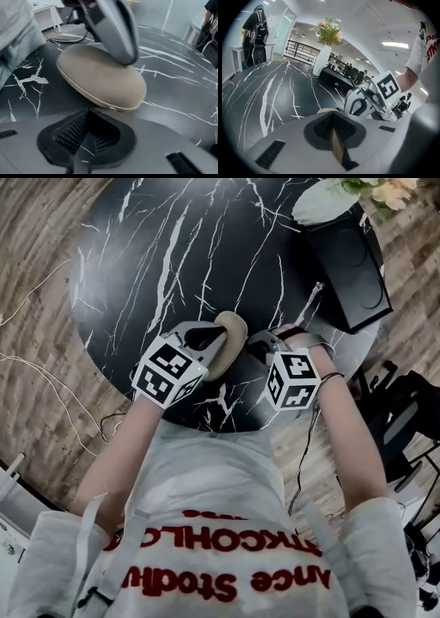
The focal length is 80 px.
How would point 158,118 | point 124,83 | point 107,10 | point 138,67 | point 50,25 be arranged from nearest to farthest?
point 107,10 < point 124,83 < point 158,118 < point 138,67 < point 50,25

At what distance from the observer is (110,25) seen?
69 mm

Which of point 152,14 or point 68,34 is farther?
point 152,14

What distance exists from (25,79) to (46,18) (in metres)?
2.623

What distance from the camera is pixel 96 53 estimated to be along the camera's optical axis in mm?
104

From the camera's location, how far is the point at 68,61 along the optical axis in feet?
0.340

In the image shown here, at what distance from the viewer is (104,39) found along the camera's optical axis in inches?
3.32

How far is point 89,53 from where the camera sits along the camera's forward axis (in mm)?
104

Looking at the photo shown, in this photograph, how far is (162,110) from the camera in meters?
0.141

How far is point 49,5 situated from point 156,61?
2.370 metres

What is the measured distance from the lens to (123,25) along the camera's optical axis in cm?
7.6

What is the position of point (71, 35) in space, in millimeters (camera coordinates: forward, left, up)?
(246, 138, 195)

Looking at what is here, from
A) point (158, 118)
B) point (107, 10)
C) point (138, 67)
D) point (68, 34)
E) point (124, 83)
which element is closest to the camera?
point (107, 10)

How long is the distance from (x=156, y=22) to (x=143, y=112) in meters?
2.609

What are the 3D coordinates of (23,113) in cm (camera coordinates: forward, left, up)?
(9.7, 14.3, -5.6)

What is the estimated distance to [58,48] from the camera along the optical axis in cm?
19.7

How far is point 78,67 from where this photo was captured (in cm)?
10.1

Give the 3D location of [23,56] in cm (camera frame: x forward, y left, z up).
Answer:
(14.8, 25.5, 8.0)

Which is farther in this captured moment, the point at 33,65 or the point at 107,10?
the point at 33,65

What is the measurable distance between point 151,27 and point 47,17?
2614 mm

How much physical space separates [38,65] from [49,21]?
2.603 meters

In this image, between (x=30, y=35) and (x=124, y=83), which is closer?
(x=124, y=83)

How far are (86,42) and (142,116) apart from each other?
0.238 m
